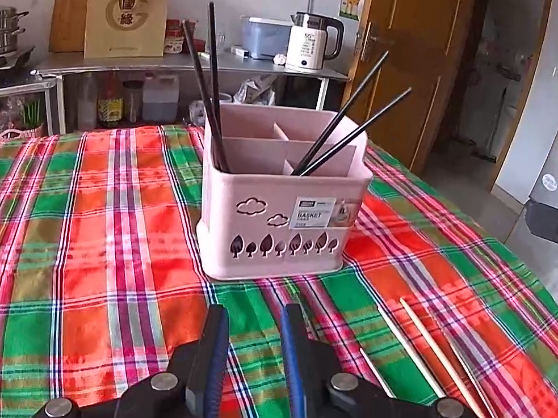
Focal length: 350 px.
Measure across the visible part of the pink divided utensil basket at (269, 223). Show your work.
Physical span ≈ 17.3 cm
Opposite edges: (277, 276), (292, 108)
Apparent span = √((292 − 277)² + (276 − 108)²) = 169 px
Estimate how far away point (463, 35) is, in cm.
149.0
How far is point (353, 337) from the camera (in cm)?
29.1
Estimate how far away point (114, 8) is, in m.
1.012
